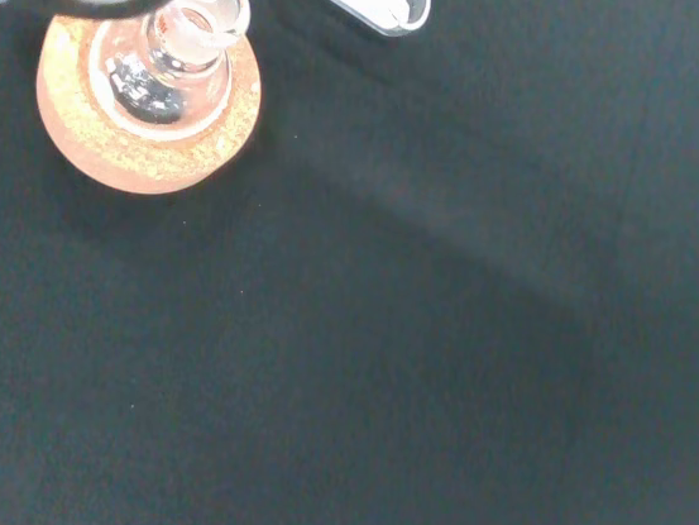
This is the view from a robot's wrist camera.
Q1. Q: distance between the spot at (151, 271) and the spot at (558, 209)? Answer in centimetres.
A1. I get 20.8 centimetres.

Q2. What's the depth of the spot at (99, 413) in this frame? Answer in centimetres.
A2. Close to 28.7 centimetres.

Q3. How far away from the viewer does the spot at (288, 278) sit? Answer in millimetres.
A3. That's 325 millimetres.

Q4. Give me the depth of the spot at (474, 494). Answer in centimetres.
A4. Its depth is about 35.4 centimetres.

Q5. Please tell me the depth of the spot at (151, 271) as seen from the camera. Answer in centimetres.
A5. About 30.1 centimetres.

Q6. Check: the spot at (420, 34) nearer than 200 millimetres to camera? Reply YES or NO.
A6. NO.

